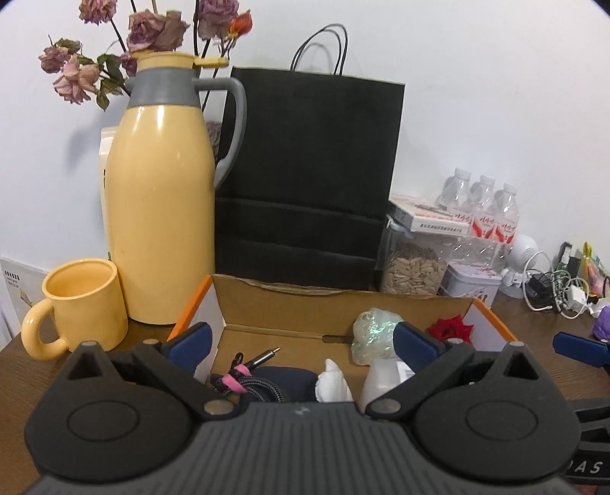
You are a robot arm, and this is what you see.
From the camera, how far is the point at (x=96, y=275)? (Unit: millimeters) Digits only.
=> 272
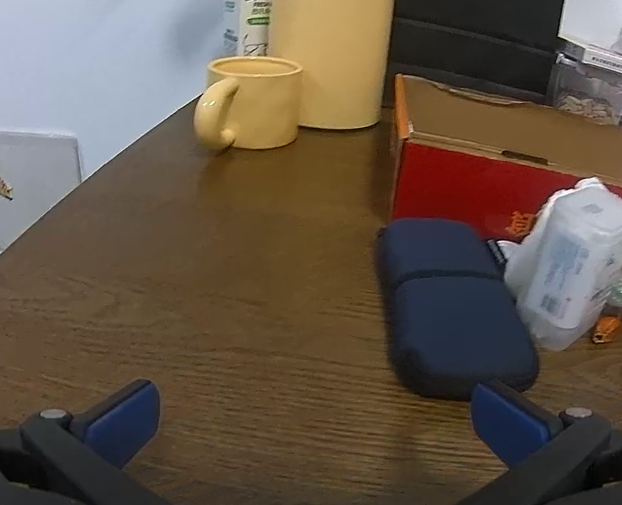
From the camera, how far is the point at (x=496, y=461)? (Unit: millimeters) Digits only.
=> 195
